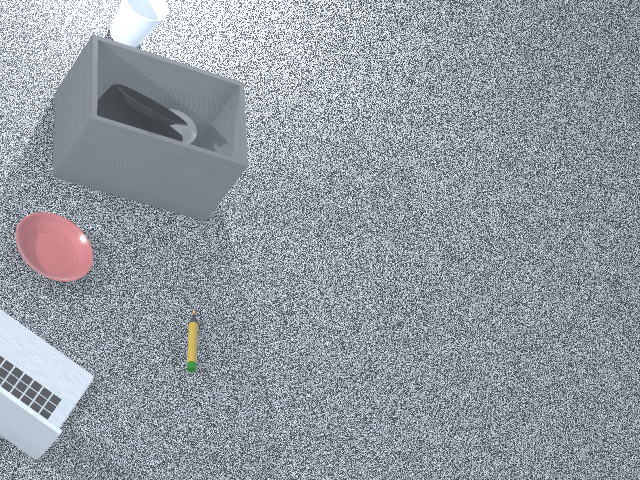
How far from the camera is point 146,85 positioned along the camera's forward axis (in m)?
4.254

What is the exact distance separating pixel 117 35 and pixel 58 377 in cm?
82.2

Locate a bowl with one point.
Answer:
(54, 246)

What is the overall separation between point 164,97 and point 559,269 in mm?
909

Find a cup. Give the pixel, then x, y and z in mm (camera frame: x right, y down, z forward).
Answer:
[137, 20], at (-339, -407, 4365)

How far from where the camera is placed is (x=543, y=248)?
15.363 ft

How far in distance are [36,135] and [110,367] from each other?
19.23 inches

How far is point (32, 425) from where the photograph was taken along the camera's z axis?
3618 millimetres

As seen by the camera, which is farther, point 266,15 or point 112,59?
point 266,15

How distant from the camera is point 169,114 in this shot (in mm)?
4222

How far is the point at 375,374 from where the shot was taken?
424.6 centimetres

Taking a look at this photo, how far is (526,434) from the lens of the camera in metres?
4.345

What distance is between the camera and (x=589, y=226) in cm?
479.5

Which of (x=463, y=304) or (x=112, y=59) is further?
(x=463, y=304)

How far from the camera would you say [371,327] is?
4.312 m

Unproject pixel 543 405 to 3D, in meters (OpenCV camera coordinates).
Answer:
(0.419, 0.311, 4.413)

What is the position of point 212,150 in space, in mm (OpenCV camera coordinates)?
(-197, -164, 4303)

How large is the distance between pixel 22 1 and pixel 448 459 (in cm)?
115.7

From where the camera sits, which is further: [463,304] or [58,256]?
[463,304]
